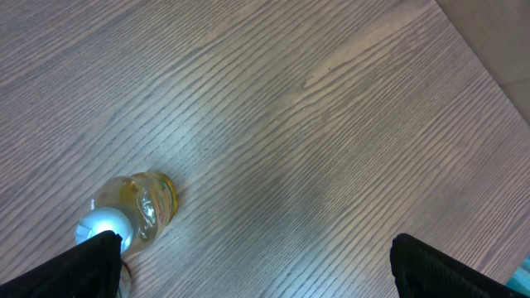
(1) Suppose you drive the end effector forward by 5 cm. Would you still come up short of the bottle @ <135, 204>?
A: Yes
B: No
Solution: A: Yes
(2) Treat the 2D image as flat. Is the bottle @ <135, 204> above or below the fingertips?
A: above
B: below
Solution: A: above
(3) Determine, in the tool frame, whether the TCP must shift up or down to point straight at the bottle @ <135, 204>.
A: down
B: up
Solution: A: down
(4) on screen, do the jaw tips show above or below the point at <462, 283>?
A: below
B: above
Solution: B: above
